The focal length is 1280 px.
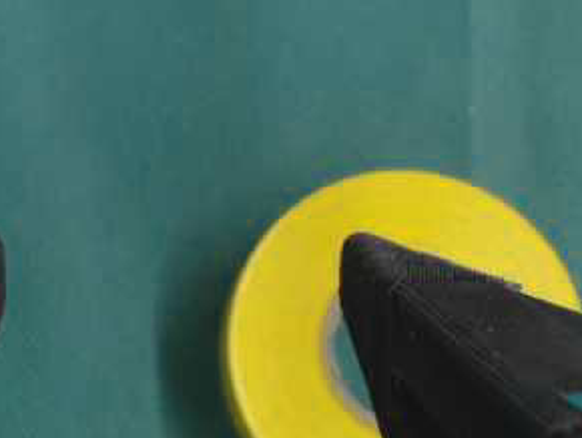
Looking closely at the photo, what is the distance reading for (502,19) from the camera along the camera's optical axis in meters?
0.303

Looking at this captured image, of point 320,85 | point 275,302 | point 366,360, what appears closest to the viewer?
point 366,360

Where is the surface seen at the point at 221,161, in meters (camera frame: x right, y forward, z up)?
(-0.015, 0.285, 0.013)

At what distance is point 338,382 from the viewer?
262mm

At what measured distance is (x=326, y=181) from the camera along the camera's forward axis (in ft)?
0.944

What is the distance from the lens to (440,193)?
0.271 metres

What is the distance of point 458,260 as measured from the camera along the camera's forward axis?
0.269m

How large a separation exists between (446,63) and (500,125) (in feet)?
0.061

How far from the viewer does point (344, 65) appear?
29.4 centimetres

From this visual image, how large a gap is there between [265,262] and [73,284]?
4.4 cm

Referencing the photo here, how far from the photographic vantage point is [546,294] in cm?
27.1

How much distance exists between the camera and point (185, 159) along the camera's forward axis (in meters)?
0.284

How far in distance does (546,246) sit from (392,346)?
13.6cm

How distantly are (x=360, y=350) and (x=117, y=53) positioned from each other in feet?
0.477

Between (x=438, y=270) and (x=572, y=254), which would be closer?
(x=438, y=270)

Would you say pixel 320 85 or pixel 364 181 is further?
pixel 320 85

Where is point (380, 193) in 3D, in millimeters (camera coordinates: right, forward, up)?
(18, 269, 5)

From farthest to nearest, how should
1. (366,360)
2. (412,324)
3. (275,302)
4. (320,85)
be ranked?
1. (320,85)
2. (275,302)
3. (366,360)
4. (412,324)

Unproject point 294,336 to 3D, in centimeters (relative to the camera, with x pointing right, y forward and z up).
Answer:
(0.1, 26.0, -2.4)

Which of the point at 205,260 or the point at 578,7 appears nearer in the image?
the point at 205,260

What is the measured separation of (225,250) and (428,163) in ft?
0.165

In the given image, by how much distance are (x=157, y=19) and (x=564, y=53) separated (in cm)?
9.4

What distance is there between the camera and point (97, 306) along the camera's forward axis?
0.896 feet
